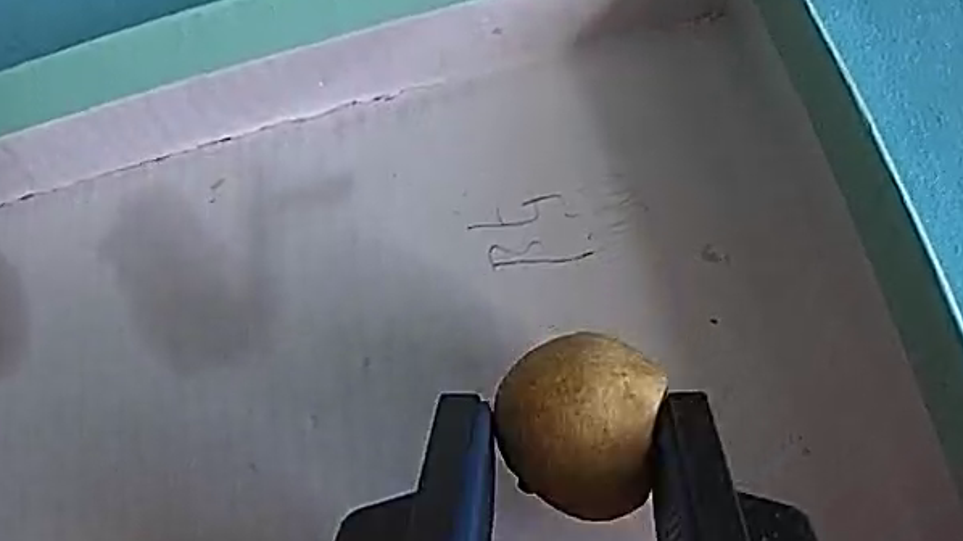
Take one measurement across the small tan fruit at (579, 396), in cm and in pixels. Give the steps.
Real span ≈ 2.2 cm
Endpoints: (561, 509), (590, 334)
Span in pixels = sqrt((590 - 561)^2 + (509 - 334)^2) = 177 px
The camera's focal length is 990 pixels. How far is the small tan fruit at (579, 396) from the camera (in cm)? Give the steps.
Depth = focal length * real span / span in pixels = 990 * 2.2 / 177 = 12.3 cm
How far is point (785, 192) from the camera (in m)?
0.160
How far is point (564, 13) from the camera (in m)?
0.177
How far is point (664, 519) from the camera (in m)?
0.106
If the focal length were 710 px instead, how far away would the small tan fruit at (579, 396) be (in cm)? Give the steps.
Depth = focal length * real span / span in pixels = 710 * 2.2 / 177 = 8.8 cm
